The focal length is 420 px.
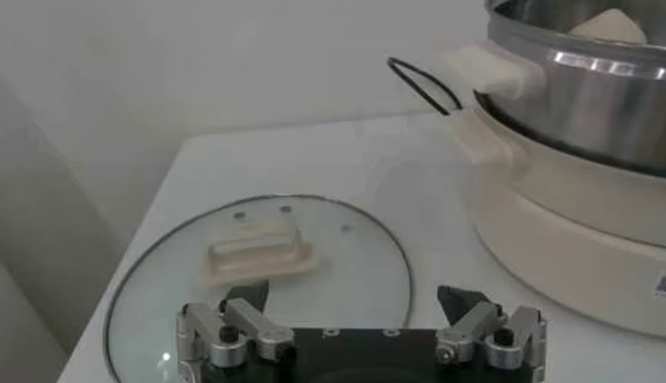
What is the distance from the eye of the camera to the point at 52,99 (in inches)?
24.85

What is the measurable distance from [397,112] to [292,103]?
170mm

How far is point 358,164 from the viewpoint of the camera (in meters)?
0.570

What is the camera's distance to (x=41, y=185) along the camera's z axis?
712mm

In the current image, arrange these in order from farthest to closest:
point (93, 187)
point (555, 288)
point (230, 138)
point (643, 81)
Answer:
point (93, 187) > point (230, 138) > point (555, 288) > point (643, 81)

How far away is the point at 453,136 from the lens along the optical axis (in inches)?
14.32

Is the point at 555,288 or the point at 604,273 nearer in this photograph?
the point at 604,273

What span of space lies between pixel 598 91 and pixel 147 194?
0.686 meters

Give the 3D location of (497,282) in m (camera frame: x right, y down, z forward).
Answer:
(0.155, 0.085, 0.390)

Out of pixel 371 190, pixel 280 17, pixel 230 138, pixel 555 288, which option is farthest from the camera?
pixel 230 138

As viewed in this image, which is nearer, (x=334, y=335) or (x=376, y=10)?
(x=334, y=335)

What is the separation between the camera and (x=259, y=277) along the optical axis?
373 millimetres

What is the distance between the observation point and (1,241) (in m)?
0.773

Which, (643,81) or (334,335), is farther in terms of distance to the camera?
(643,81)

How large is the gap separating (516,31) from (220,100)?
0.465 m

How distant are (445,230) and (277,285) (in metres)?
0.190

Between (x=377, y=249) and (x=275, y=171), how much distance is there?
0.203 m

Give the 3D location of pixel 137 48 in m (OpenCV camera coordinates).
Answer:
(-0.282, -0.205, 0.597)

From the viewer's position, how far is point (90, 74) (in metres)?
0.613

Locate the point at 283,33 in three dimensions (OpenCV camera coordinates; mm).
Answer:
(-71, -226, 596)

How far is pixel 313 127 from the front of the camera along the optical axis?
26.24 inches

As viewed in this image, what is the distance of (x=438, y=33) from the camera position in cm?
60.8

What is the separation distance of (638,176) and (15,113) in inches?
31.18
